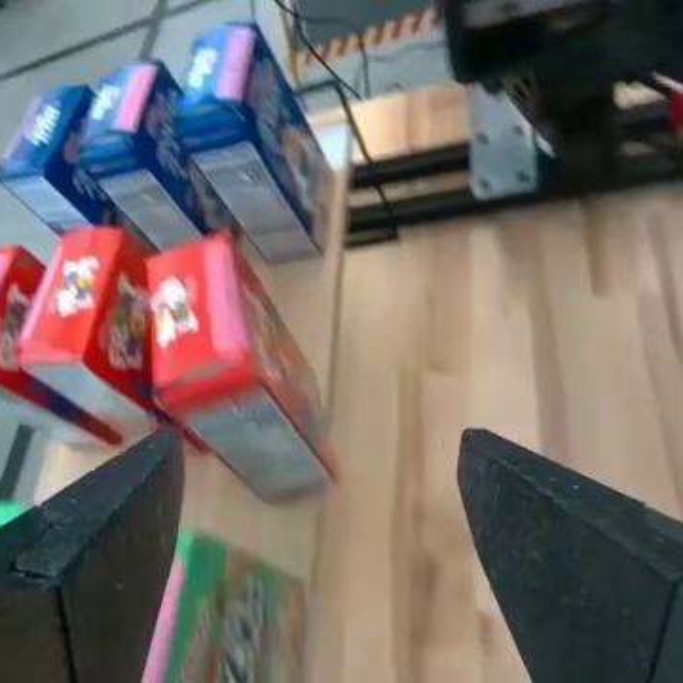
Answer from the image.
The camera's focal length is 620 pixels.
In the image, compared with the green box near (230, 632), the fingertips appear higher.
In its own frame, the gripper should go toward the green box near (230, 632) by 0.9 in left and 4.4 in down.
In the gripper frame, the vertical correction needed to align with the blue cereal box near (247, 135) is 2.0 in up.
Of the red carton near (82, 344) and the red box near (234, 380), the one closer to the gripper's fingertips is the red box.
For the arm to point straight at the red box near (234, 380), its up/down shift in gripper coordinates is 1.3 in down.
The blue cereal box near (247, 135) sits 9.5 in from the gripper's fingertips.
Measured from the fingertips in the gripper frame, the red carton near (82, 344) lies 3.6 in left, 1.3 in down and 6.1 in forward.
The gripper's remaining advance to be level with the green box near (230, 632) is 2.8 in.
